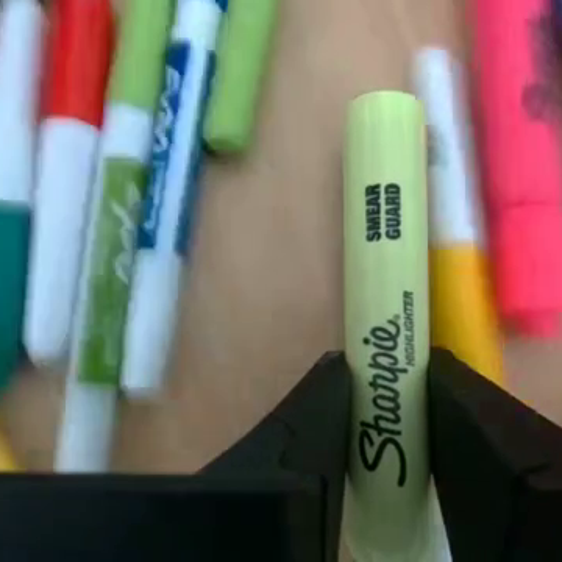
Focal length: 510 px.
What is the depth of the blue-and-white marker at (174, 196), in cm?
10.6
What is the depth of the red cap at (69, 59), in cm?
11.3
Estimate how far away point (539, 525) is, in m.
0.055
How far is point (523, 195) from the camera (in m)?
0.112
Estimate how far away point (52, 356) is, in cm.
10.8
